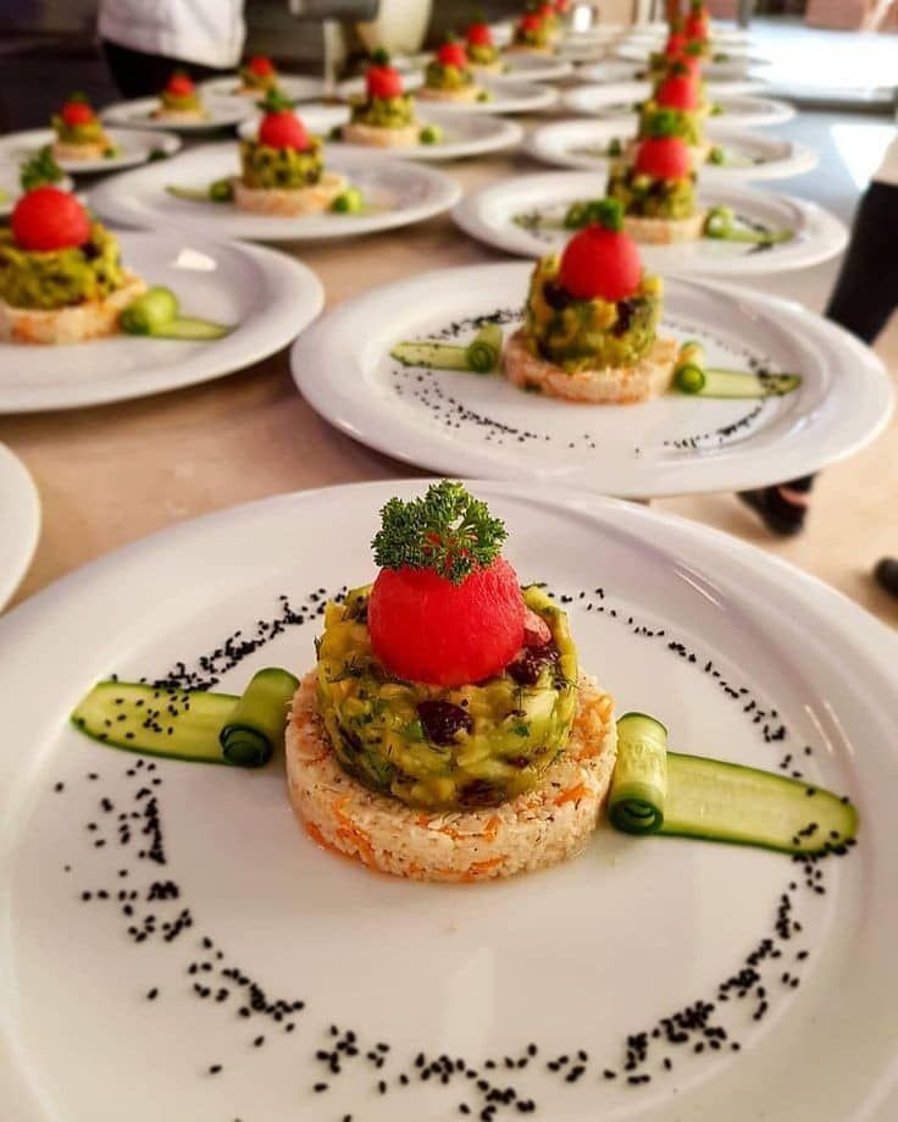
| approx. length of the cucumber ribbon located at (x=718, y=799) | 7.3 centimetres |
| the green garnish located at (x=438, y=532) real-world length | 3.6 centimetres |
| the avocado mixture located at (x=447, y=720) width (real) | 6.8 centimetres |
